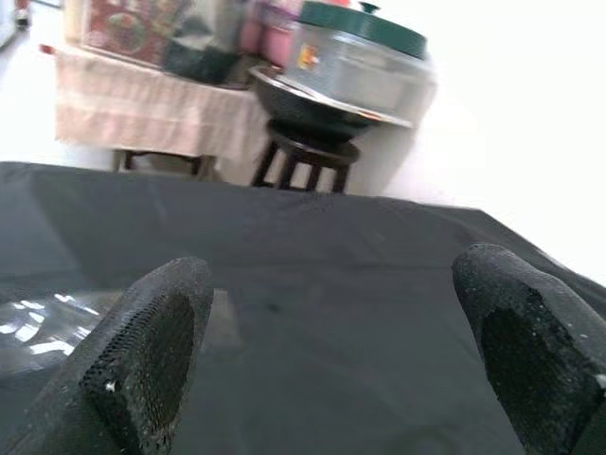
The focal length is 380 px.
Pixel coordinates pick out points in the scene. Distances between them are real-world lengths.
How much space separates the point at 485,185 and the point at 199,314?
804 mm

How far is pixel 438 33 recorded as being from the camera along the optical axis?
0.835 meters

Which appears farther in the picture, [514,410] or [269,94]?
[269,94]

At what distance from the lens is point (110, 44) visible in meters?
0.868

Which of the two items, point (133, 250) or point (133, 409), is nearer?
point (133, 409)

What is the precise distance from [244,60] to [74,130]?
0.460 meters

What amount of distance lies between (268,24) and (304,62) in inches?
8.16

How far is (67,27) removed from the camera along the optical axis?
2.725 feet

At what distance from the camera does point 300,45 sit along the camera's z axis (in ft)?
2.794

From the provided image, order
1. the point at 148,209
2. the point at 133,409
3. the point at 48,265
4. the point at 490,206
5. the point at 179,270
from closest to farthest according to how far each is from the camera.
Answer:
the point at 133,409 → the point at 179,270 → the point at 48,265 → the point at 148,209 → the point at 490,206

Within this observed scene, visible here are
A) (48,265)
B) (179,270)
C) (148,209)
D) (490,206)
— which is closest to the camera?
(179,270)

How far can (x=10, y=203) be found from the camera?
32.1cm

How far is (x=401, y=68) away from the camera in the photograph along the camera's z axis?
80.0 cm

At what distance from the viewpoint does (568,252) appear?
66.6 cm

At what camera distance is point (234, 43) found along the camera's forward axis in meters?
0.962

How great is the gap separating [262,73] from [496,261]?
2.883 ft

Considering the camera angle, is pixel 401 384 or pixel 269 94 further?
pixel 269 94

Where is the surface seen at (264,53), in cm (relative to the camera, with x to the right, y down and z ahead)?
(-10.0, -44.4, 100.2)

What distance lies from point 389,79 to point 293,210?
0.474 meters

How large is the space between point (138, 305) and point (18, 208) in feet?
1.070

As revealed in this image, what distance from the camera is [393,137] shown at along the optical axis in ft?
3.063

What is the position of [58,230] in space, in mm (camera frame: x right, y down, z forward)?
(-201, 7, 313)

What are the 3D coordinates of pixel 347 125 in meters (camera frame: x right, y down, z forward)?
(0.096, -0.210, 0.827)
